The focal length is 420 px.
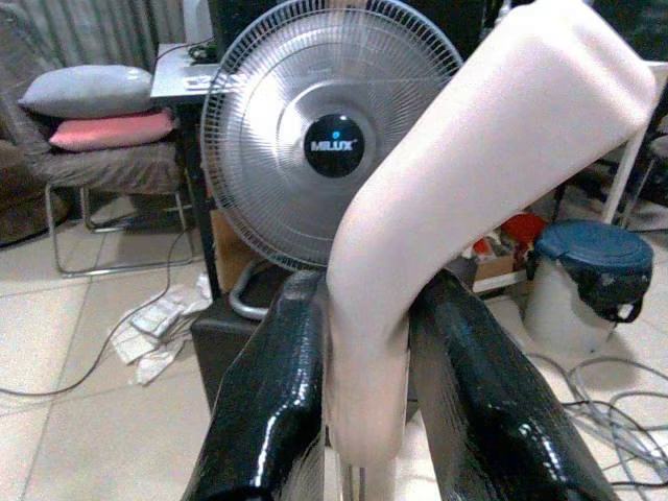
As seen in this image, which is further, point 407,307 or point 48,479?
point 48,479

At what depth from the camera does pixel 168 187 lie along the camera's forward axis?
1420mm

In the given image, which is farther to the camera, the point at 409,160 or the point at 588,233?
the point at 588,233

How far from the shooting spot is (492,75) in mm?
65

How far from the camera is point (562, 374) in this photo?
109.5 centimetres

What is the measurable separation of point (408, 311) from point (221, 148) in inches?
27.57

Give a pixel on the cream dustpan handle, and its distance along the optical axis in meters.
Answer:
[459, 198], 0.071 meters

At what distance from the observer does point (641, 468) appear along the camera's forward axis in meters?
0.878

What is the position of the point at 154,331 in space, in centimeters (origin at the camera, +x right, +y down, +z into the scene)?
(-47.5, 22.3, 112.1)

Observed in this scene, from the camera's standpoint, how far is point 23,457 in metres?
0.923

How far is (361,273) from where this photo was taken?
0.079 m

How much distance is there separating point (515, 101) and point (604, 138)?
16 mm

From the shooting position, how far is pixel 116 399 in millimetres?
1046

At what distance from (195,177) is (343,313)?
0.857 metres

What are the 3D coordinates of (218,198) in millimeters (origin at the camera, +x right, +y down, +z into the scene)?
(-209, -88, 769)

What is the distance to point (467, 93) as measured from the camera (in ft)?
0.220

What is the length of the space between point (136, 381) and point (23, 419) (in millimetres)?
248

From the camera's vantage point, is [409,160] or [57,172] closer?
[409,160]
